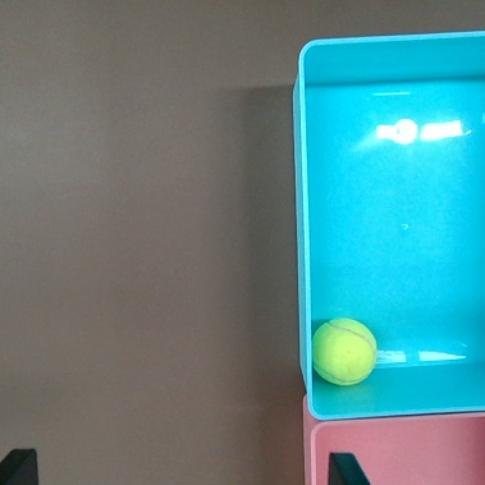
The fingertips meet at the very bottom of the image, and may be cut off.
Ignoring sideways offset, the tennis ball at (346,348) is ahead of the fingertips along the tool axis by 31.6 centimeters.
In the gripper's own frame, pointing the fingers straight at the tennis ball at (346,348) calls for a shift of 13.7 centimeters to the right and 4.1 centimeters down.
